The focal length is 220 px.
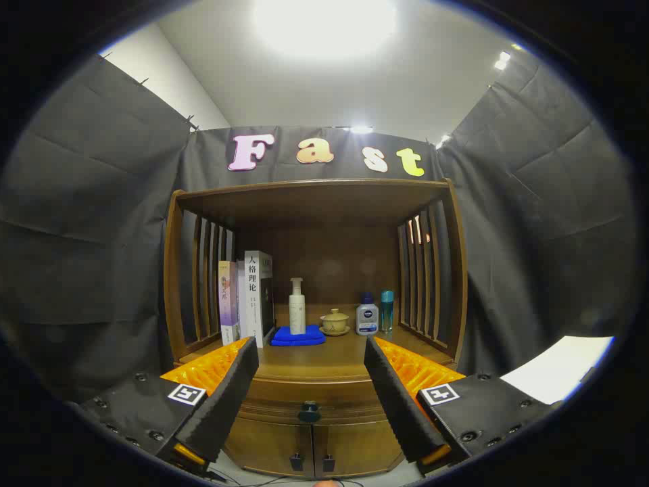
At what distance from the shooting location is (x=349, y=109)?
6.763 ft

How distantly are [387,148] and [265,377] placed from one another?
5.134 feet

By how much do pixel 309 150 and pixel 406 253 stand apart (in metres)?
0.950

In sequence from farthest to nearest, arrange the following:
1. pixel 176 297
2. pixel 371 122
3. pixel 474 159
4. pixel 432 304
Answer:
1. pixel 371 122
2. pixel 474 159
3. pixel 432 304
4. pixel 176 297

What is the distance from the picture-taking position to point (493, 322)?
0.769 metres

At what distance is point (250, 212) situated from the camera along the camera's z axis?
49.7 cm

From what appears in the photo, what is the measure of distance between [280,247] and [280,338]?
1.071 ft

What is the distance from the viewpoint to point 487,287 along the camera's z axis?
86.3 centimetres

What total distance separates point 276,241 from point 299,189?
345mm

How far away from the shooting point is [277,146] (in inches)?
47.58

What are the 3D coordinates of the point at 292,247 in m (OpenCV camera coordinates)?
(-0.101, 0.013, 0.694)

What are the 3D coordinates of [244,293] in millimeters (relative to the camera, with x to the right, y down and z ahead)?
(-193, 136, 497)

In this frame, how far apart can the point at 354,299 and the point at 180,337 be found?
0.504m

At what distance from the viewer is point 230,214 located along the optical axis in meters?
0.494

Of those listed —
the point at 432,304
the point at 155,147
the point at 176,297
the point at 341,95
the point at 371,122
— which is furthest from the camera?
the point at 371,122

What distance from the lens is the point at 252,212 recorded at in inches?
19.82

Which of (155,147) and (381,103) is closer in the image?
(155,147)

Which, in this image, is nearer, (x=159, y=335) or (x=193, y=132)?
(x=159, y=335)

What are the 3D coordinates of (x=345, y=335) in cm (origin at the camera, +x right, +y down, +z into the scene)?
(6.0, 29.4, 56.6)

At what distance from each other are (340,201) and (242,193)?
19.9 centimetres

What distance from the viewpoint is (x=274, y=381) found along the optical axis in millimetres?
292

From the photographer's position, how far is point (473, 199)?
107.6cm
